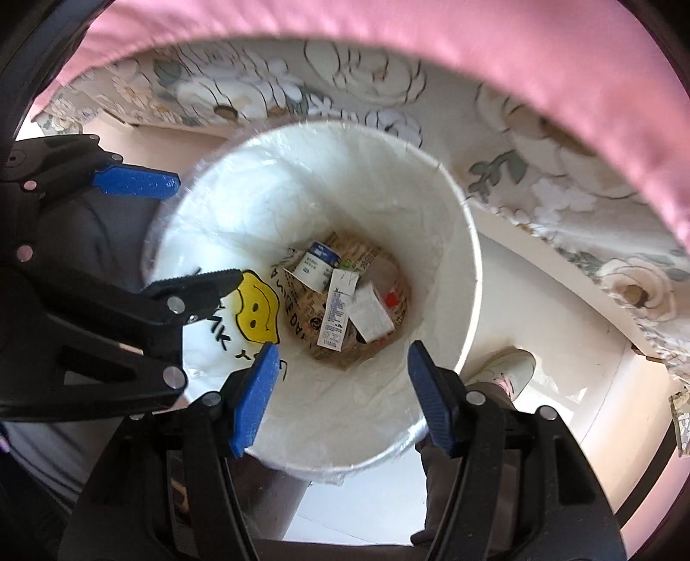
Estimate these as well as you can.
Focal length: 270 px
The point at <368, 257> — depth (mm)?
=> 428
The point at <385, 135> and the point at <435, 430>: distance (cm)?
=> 17.0
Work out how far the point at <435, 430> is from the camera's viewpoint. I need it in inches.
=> 3.0
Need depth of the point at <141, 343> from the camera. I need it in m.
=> 0.063
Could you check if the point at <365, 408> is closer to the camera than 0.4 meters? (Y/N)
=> Y.
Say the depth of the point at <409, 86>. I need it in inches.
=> 4.1
